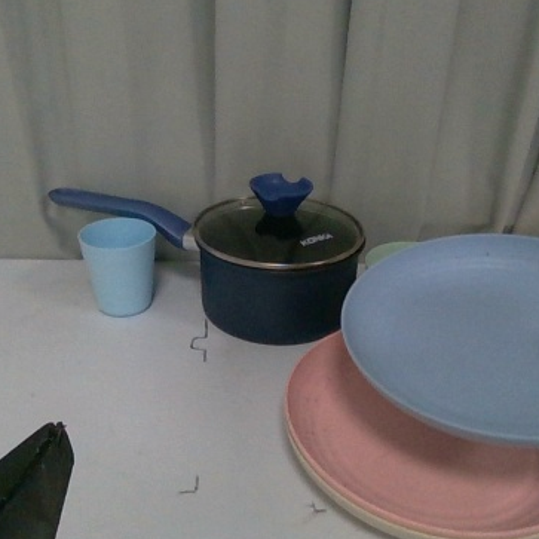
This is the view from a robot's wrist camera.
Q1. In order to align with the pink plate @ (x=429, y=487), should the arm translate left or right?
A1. Right

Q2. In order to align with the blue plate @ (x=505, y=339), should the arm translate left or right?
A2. Right

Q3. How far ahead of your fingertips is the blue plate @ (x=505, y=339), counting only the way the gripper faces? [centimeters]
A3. 28.0 cm

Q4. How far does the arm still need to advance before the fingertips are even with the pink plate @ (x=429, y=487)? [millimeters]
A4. 213 mm

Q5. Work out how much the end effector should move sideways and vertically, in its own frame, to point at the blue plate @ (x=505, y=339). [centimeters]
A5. 18.0 cm to the right, 16.7 cm down

